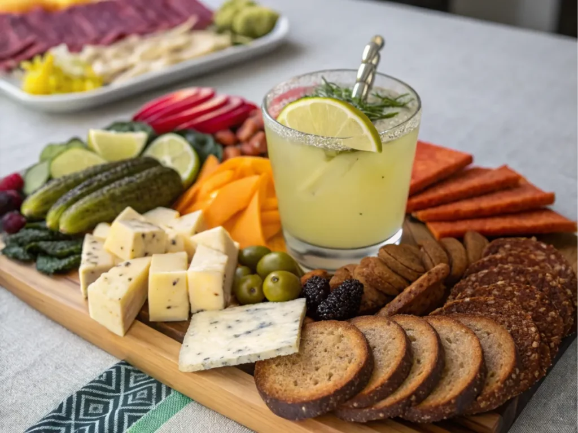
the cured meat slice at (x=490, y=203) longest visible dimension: 8.2 cm
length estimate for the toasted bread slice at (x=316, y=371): 5.4 cm
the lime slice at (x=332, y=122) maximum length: 5.1 cm
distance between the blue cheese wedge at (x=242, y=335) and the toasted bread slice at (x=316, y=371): 4.4 cm
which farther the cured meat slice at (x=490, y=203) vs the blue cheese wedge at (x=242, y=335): the cured meat slice
